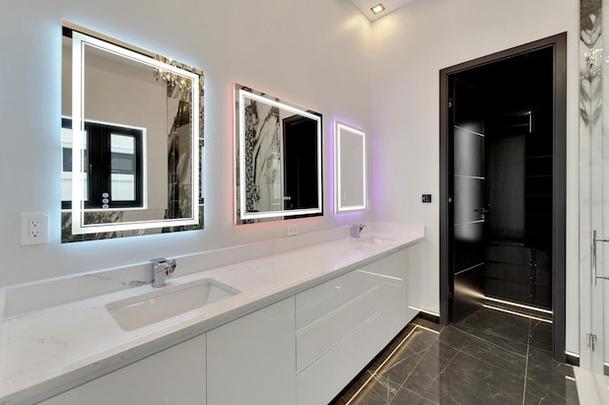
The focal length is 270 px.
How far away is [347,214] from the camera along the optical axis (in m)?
2.77

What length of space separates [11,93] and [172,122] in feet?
1.97

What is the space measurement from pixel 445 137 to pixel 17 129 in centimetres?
296

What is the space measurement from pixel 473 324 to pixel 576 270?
1.04 meters

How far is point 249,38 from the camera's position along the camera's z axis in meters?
1.84

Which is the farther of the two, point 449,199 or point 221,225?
point 449,199

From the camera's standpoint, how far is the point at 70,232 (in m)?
1.13

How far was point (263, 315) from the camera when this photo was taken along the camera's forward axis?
3.87ft

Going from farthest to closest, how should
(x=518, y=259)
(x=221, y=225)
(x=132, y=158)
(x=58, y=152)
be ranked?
1. (x=518, y=259)
2. (x=221, y=225)
3. (x=132, y=158)
4. (x=58, y=152)

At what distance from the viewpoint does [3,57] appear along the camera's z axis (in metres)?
0.99

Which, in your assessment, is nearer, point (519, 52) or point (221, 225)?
point (221, 225)

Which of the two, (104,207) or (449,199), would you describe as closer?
(104,207)

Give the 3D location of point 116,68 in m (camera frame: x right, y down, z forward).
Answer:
(-0.90, -0.64, 1.28)

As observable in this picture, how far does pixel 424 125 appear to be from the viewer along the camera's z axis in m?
2.76

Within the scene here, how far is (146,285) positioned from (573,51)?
329cm

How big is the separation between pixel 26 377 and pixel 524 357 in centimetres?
300

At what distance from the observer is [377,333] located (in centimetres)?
205

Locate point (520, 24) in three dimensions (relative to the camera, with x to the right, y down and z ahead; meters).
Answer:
(1.83, -1.50, 2.27)

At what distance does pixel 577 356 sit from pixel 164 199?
3.12m

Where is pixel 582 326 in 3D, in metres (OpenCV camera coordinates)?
(2.06, 0.92, 2.00)

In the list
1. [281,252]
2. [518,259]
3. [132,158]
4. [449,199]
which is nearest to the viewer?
[132,158]

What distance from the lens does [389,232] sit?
301 centimetres

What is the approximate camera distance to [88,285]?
3.76 ft
